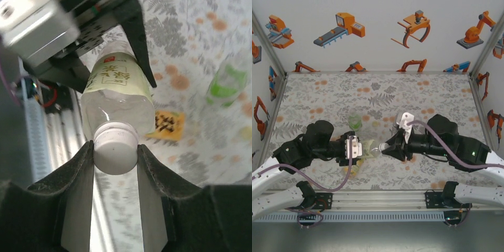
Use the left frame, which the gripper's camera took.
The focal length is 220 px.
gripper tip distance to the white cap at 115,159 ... 1.5 inches
